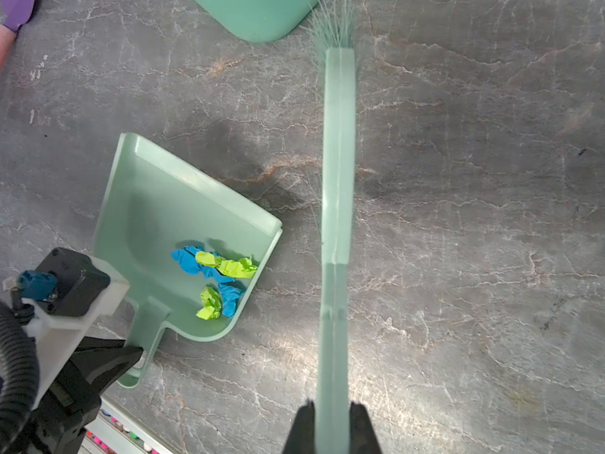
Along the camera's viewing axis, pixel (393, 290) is 26.2 centimetres out.
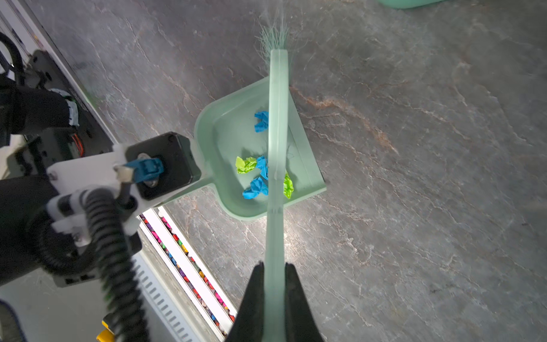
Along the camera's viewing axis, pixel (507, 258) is 22.7 centimetres out.
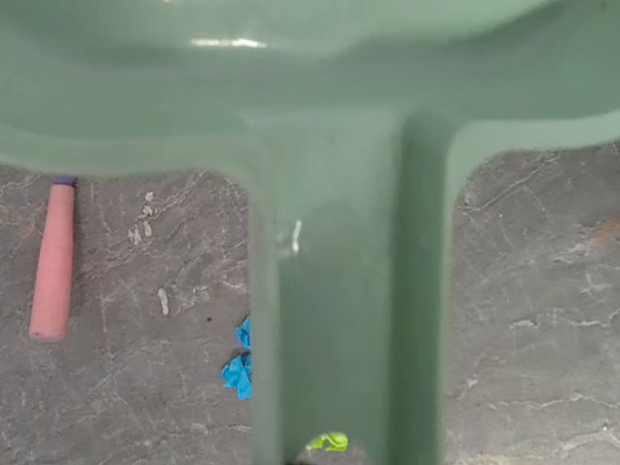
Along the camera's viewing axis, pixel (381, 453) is 10.2 centimetres out.
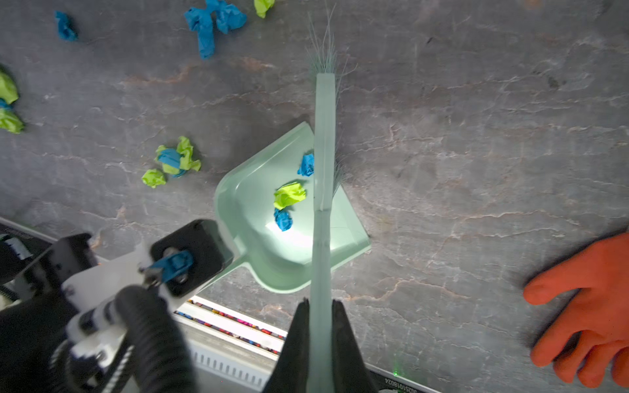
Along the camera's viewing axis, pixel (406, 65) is 20.0 centimetres out.
